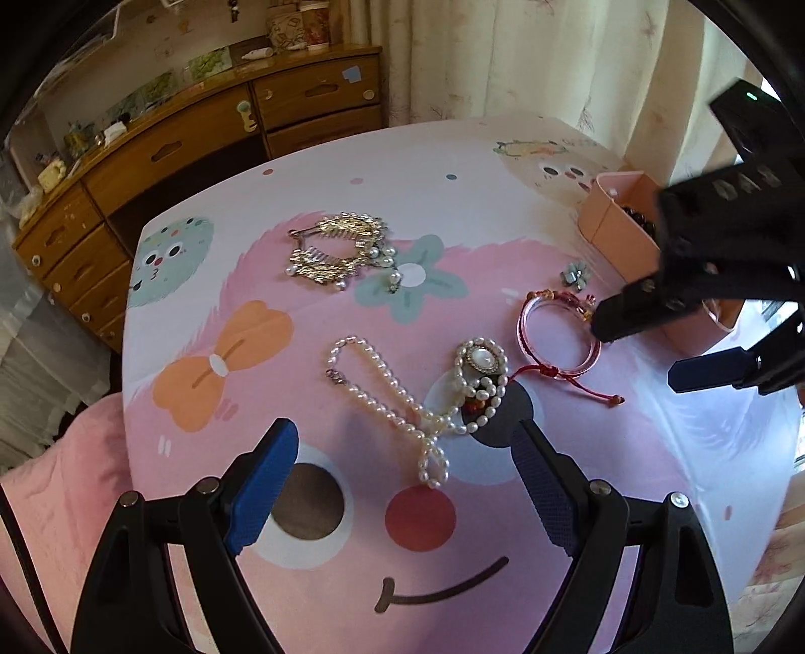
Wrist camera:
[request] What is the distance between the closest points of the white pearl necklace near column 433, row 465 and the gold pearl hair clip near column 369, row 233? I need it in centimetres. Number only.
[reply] 5.2
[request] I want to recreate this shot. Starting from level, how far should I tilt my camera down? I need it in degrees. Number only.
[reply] 59
